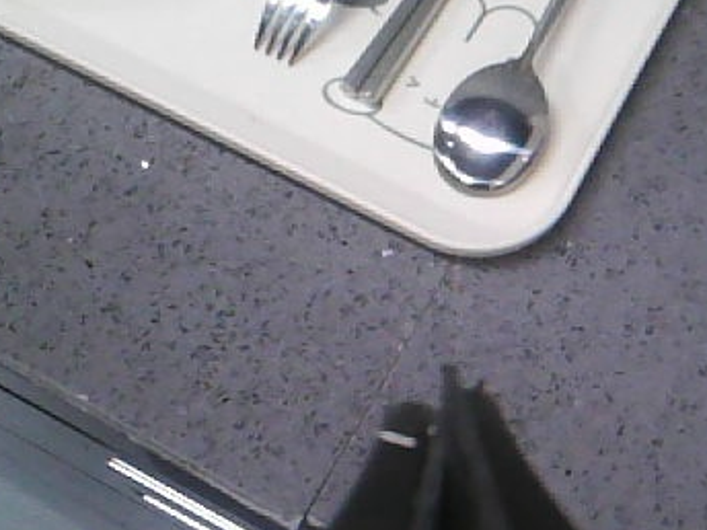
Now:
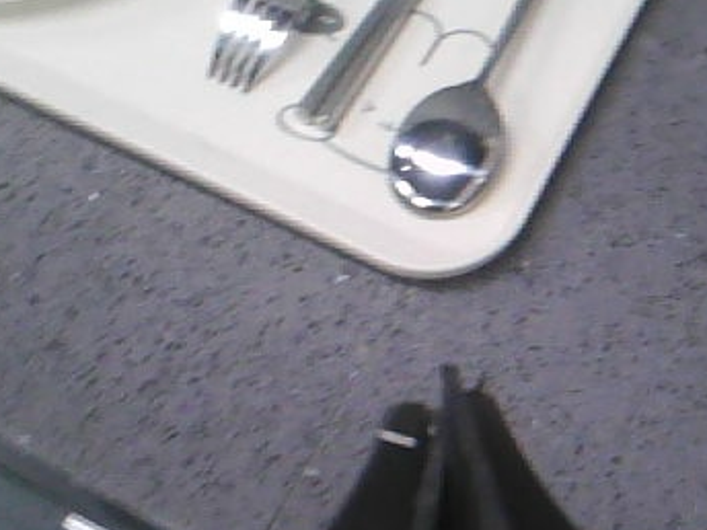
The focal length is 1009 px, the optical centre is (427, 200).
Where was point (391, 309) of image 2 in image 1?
[436, 285]
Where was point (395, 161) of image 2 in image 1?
[440, 137]
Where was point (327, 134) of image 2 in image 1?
[373, 109]
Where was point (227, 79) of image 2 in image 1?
[272, 50]
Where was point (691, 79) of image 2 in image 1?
out of view
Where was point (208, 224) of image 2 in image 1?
[257, 195]
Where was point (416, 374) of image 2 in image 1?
[461, 351]
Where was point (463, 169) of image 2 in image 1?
[507, 147]
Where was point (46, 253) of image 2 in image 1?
[95, 222]
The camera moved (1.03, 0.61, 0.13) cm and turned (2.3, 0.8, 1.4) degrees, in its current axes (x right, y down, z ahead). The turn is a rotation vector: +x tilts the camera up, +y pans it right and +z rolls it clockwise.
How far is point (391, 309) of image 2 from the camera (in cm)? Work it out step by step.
In image 1: (436, 285)
Lens distortion: small
Without the rotation = (436, 285) rotated by (-2.3, -0.8, -1.4) degrees = (424, 326)
Parallax in x = 424 - 391 = 33 px
Pixels from centre = 424 - 427 = -3 px
Depth = (focal length * move right - pixels from centre * move ahead) / parallax = (1009 * 1.03 - (-3) * 0.13) / 33 = (1039.27 - (-0.39)) / 33 = 1039.66 / 33 = 31.5 cm
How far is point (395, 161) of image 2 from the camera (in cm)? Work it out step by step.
In image 1: (440, 137)
Lens distortion: small
Without the rotation = (440, 137) rotated by (-2.3, -0.8, -1.4) degrees = (425, 177)
Parallax in x = 425 - 395 = 30 px
Pixels from centre = 425 - 427 = -2 px
Depth = (focal length * move right - pixels from centre * move ahead) / parallax = (1009 * 1.03 - (-2) * 0.13) / 30 = (1039.27 - (-0.26)) / 30 = 1039.53 / 30 = 34.7 cm
